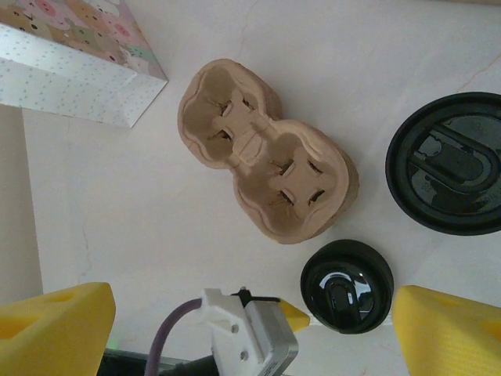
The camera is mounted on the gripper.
Find x, y, z, in inches, such that the brown pulp cup carrier is at the fingertip point plus (x, y, z) along the camera axes x right, y down, z forward. -> [1.9, -1.7, 9.2]
Compute the offset of the black lid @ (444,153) from the fingertips (where they meet when closed) in the camera frame, x right, y down, z forward, in inches. -> [4.6, -2.2, 3.6]
